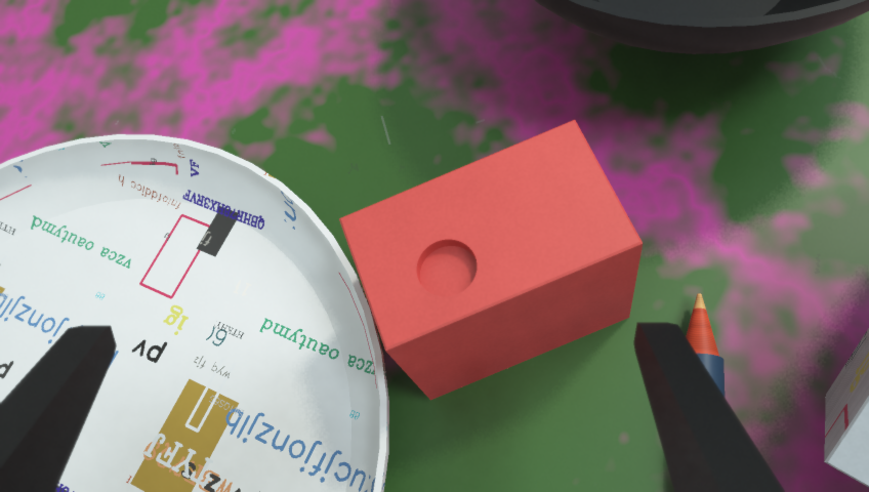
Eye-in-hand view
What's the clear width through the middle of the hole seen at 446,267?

approx. 1.4 cm

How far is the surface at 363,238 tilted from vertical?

approx. 90°

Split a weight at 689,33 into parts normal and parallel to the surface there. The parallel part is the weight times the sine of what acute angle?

approx. 75°

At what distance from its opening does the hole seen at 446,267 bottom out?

approx. 0.4 cm

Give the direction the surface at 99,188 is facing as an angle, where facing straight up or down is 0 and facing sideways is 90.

approx. 35°

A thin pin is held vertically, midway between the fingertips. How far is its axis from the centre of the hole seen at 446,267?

approx. 2.7 cm

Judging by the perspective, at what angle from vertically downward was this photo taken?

approx. 25°

